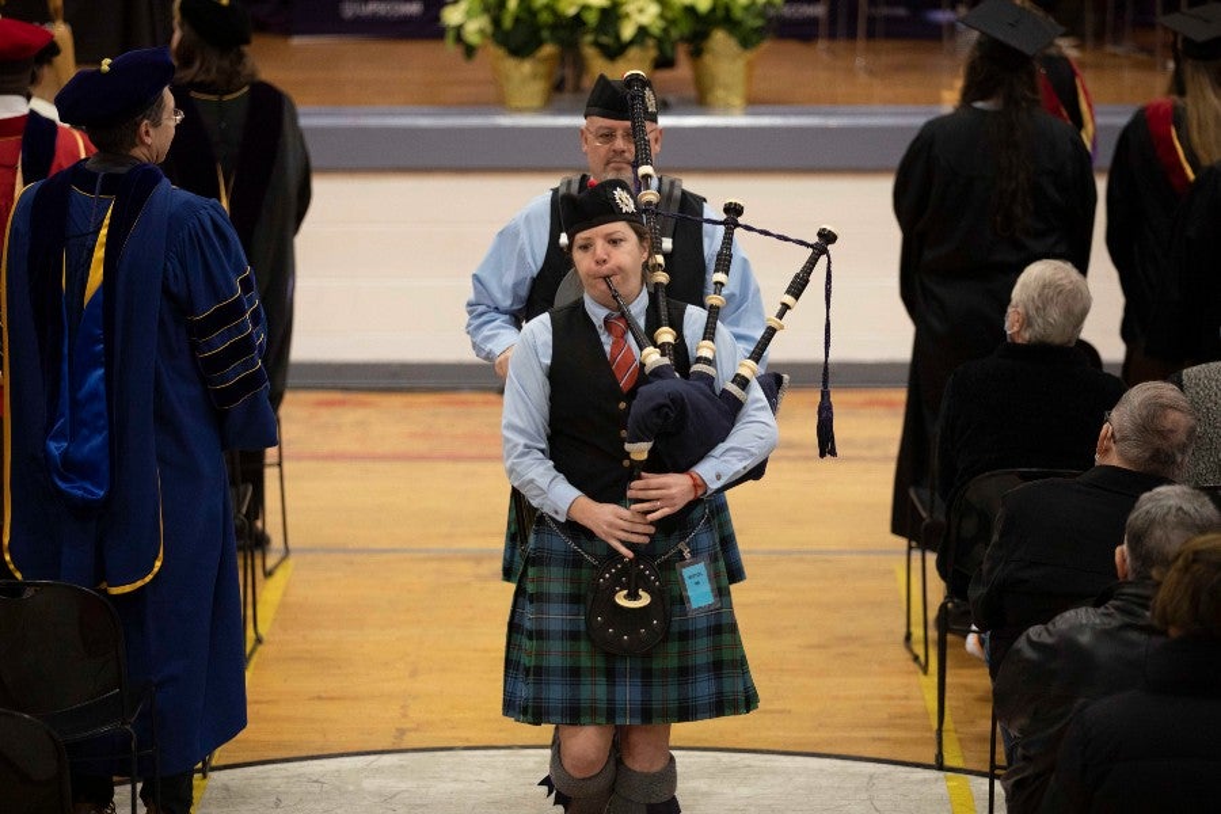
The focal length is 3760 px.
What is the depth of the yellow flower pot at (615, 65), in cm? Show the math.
Edges: (585, 65), (657, 54)
True size ~ 32.1 cm
Apparent size = sqrt((657 - 585)**2 + (65 - 54)**2) = 73 px
Distance = focal length * true size / apparent size = 3760 * 32.1 / 73 = 1653.4 cm
